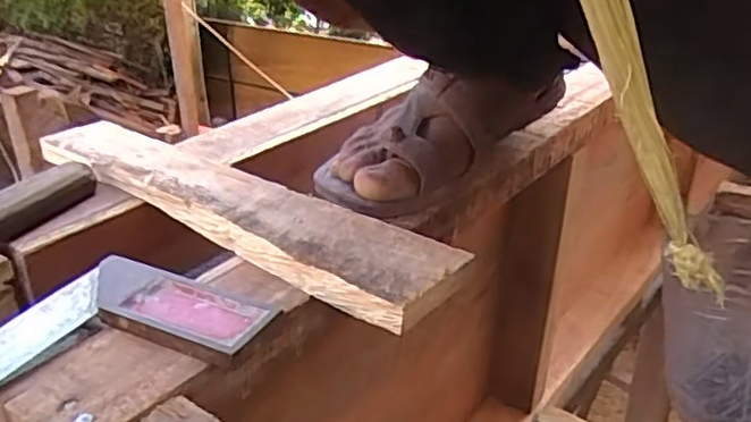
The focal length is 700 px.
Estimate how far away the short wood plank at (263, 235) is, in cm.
45.6
